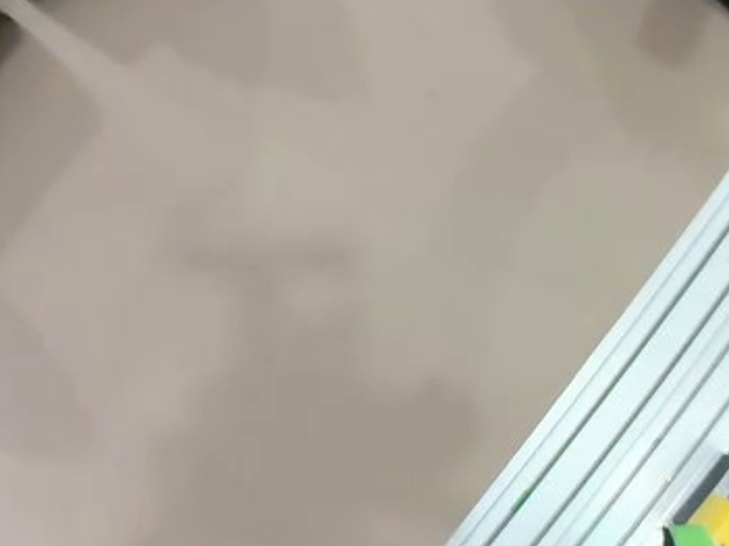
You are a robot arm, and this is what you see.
Tell me how far it is between the spot at pixel <682, 34> and the spot at pixel <673, 108>. (Unit: cm) Tell me briefly.
Roughly 4.6 cm.
So how far away from us is the spot at pixel <40, 142> in this picture in cm? Tell me briefly.
Roughly 36.1 cm.
What's the depth of the spot at pixel <673, 108> in this frame in cm? Tell me briefly.
It's 38.7 cm away.
